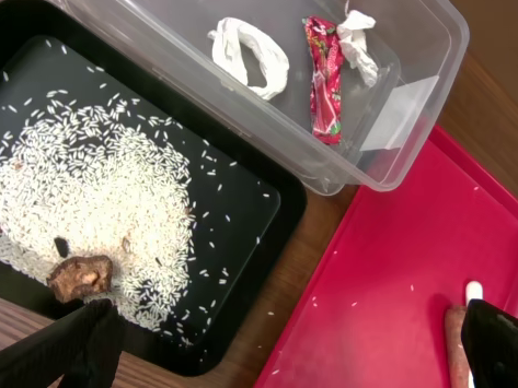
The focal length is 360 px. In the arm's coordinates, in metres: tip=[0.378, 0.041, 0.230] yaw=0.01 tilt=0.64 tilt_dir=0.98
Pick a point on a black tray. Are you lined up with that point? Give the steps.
Black tray: at (3, 47)
Spot straight below the gripper: (187, 244)
Gap right in the picture ~ -0.136 m
Gap up in the picture ~ 0.149 m
Picture right, in the arm's axes = (cos(yaw), sin(yaw)) = (cos(0.01), sin(0.01)) = (1.000, 0.010)
Picture up, in the arm's axes = (-sin(yaw), cos(yaw)) = (-0.010, 1.000)
Move = gap right * picture right + gap up * picture up = -0.136 * (1.000, 0.010) + 0.149 * (-0.010, 1.000) = (-0.137, 0.148) m
New position = tip + move = (0.378, 0.041) + (-0.137, 0.148) = (0.241, 0.189) m
Distance to move = sqrt((-0.137)**2 + 0.148**2) = 0.202 m
Lined up (within 0.02 m)? 0.202 >= 0.02, so no
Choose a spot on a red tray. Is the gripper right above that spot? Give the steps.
Red tray: at (439, 234)
Spot straight below the gripper: (187, 244)
Gap right in the picture ~ 0.294 m
Gap up in the picture ~ 0.004 m
Picture right, in the arm's axes = (cos(yaw), sin(yaw)) = (cos(0.01), sin(0.01)) = (1.000, 0.010)
Picture up, in the arm's axes = (-sin(yaw), cos(yaw)) = (-0.010, 1.000)
Move = gap right * picture right + gap up * picture up = 0.294 * (1.000, 0.010) + 0.004 * (-0.010, 1.000) = (0.294, 0.007) m
New position = tip + move = (0.378, 0.041) + (0.294, 0.007) = (0.672, 0.048) m
Distance to move = sqrt(0.294**2 + 0.007**2) = 0.294 m
Lined up (within 0.02 m)? 0.294 >= 0.02, so no
